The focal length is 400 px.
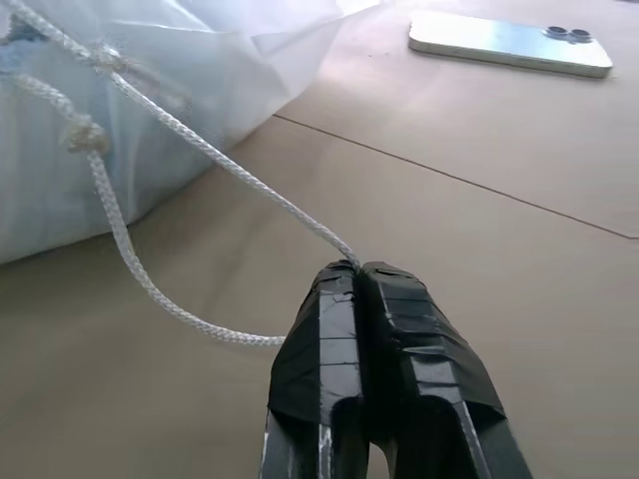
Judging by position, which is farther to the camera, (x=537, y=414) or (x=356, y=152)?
(x=356, y=152)

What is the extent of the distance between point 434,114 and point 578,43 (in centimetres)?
20.1

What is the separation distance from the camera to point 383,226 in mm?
183

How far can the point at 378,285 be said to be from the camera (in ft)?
0.244

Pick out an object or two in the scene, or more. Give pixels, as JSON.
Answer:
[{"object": "white cord", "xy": [217, 156]}]

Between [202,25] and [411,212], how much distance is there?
123 millimetres

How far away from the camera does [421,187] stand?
206 millimetres

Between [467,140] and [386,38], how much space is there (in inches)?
6.93

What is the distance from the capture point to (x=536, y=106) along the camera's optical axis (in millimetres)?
279

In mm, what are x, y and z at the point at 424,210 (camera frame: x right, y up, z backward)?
(54, 15, -193)

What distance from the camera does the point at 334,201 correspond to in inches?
7.68

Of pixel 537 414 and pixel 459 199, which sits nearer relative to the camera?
pixel 537 414

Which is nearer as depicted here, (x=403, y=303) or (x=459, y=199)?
(x=403, y=303)

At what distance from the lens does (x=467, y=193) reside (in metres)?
0.204

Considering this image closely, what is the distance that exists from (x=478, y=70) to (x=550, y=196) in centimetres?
16.4

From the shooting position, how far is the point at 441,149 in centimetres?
22.9

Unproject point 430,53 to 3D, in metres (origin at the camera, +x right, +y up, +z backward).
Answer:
(0.100, 0.160, -0.334)

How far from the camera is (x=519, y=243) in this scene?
0.180 meters
